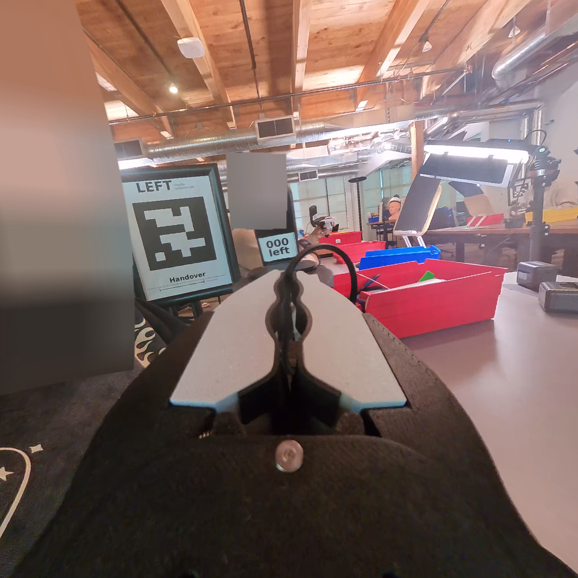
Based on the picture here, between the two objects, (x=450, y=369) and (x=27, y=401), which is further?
(x=450, y=369)

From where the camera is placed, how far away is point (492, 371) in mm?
341

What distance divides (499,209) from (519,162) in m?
3.074

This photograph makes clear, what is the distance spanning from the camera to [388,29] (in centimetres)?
310.3

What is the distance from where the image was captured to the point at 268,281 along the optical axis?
11.6 cm

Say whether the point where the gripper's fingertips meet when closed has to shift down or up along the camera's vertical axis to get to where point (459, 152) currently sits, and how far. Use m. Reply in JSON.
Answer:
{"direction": "up", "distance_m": 0.422}

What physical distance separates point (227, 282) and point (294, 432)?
43.1 centimetres

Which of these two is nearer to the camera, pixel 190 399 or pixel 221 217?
pixel 190 399

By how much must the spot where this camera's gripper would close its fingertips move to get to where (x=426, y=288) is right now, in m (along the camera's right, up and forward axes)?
(0.243, -0.008, 0.283)

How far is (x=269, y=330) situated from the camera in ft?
0.289

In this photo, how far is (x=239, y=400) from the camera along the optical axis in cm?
6.6

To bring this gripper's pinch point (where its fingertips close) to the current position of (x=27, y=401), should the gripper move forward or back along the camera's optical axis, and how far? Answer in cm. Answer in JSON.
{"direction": "forward", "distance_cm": 4.7}

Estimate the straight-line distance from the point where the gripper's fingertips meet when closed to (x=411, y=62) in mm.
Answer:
5501

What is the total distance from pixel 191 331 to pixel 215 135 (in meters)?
5.012

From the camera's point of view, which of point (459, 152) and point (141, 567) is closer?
point (141, 567)

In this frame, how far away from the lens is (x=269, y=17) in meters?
2.859

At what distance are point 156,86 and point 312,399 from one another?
16.921ft

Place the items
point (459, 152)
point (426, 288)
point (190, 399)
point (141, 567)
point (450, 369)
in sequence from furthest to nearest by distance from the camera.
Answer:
point (459, 152), point (426, 288), point (450, 369), point (190, 399), point (141, 567)

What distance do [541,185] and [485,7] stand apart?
431.7 centimetres

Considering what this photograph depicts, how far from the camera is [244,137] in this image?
164.74 inches

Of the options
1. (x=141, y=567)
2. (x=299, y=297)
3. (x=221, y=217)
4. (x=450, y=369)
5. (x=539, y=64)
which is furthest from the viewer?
(x=539, y=64)

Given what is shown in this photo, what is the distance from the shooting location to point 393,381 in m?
0.070

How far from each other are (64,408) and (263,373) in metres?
0.235

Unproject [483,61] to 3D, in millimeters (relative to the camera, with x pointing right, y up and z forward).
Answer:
(2922, 3425, 3647)

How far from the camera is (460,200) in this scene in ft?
16.053

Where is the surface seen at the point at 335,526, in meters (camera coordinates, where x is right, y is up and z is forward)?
(0.008, -0.040, 0.041)

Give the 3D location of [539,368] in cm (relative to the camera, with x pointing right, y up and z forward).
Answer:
(34.3, -10.9, 33.2)
